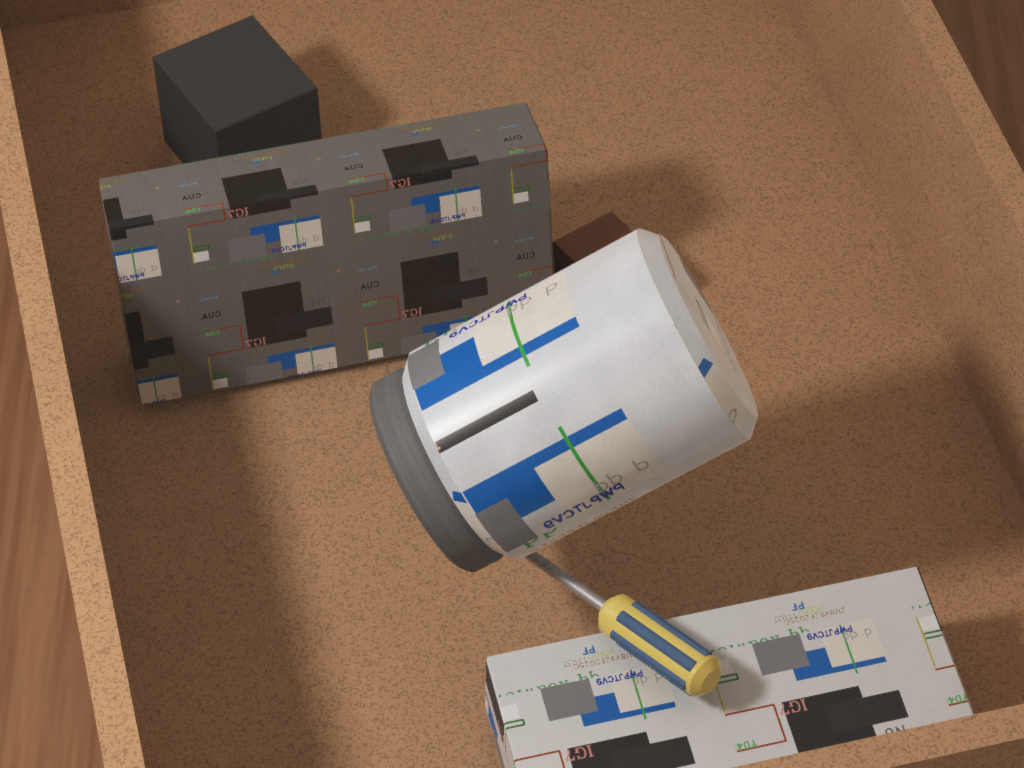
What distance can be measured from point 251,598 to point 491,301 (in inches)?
6.78

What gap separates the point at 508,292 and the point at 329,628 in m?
0.176

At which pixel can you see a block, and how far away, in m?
(233, 95), 1.265 m

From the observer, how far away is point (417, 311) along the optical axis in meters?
1.212

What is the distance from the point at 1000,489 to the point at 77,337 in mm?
404

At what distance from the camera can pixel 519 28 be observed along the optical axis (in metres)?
1.374

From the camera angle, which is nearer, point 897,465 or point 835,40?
point 897,465

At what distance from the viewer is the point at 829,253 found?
1.270 m

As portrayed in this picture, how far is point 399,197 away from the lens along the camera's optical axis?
1.173 m

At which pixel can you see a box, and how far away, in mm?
(325, 249), 1180 mm

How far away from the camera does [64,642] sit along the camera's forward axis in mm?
1135

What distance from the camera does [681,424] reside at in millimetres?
1021

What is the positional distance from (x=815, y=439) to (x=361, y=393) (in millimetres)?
195

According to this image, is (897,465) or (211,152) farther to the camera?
(211,152)

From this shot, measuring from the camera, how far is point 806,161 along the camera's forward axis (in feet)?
4.297

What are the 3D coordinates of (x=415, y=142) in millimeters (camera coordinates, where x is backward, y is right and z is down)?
(-1184, -40, -101)

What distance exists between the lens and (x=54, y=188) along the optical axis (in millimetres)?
1304

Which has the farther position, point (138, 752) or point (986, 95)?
point (986, 95)

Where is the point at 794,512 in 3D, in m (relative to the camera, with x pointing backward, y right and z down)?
(-1.171, 0.117, 0.053)
